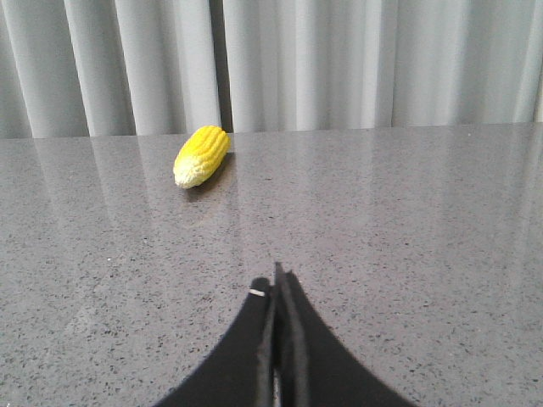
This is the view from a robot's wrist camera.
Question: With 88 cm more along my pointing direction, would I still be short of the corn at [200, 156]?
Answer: nope

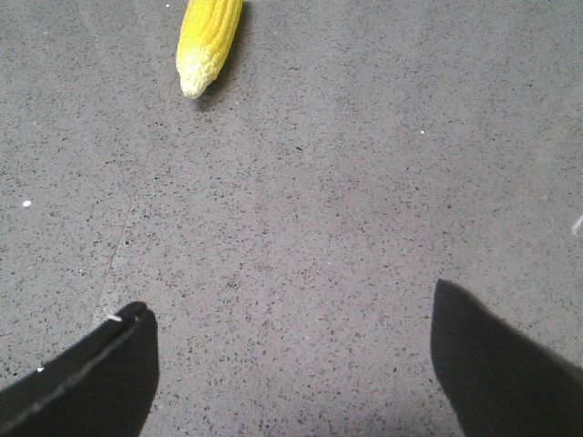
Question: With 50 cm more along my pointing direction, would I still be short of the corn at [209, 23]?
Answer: nope

